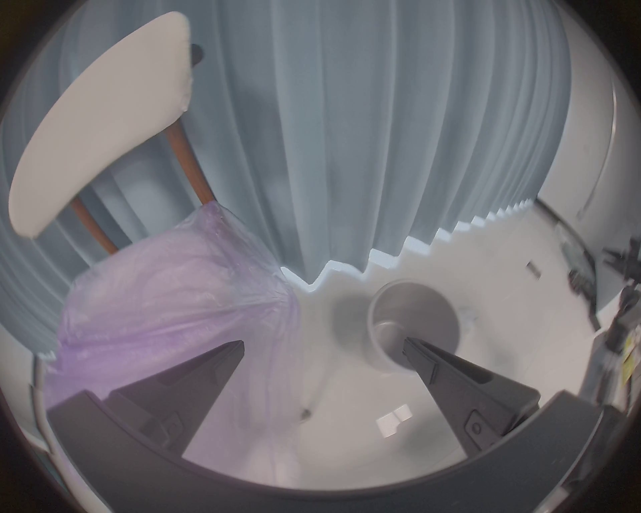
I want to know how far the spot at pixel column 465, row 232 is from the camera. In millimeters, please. Somewhere near 824 mm.
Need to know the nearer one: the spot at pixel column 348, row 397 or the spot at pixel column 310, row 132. Should be the spot at pixel column 310, row 132.
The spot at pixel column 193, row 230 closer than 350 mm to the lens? yep
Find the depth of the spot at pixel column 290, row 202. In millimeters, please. About 395 mm.
